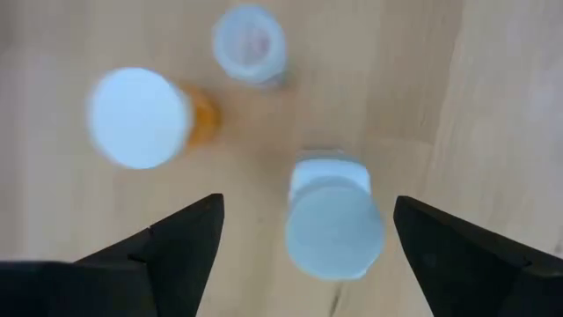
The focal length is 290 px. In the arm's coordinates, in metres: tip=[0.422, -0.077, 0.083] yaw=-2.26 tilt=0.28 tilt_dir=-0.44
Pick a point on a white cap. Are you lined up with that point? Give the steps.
White cap: pixel (139, 111)
Where the gripper would land: (310, 211)
Error right in the image ≈ -0.075 m
Error up in the image ≈ 0.041 m
Image right, in the arm's axes = (cos(yaw), sin(yaw)) = (cos(-2.26), sin(-2.26)) = (-0.636, -0.772)
Image up, in the arm's axes = (-sin(yaw), cos(yaw)) = (0.772, -0.636)
Move = error right * image right + error up * image up = -0.075 * (-0.636, -0.772) + 0.041 * (0.772, -0.636) = (0.079, 0.032) m
Goal = tip + move = (0.422, -0.077) + (0.079, 0.032) = (0.501, -0.045) m
Length of the move = sqrt(0.079^2 + 0.032^2) = 0.085 m
Lined up (within 0.02 m)? 0.085 >= 0.02, so no
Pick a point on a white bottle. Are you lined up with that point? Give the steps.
White bottle: pixel (335, 237)
Where the gripper would land: (310, 211)
Error right in the image ≈ 0.010 m
Error up in the image ≈ -0.010 m
Image right, in the arm's axes = (cos(yaw), sin(yaw)) = (cos(-2.26), sin(-2.26)) = (-0.636, -0.772)
Image up, in the arm's axes = (-sin(yaw), cos(yaw)) = (0.772, -0.636)
Move = error right * image right + error up * image up = 0.010 * (-0.636, -0.772) + (-0.010) * (0.772, -0.636) = (-0.014, -0.001) m
Goal = tip + move = (0.422, -0.077) + (-0.014, -0.001) = (0.408, -0.078) m
Length of the move = sqrt((-0.014)^2 + (-0.001)^2) = 0.014 m
Lined up (within 0.02 m)? 0.014 < 0.02, so yes
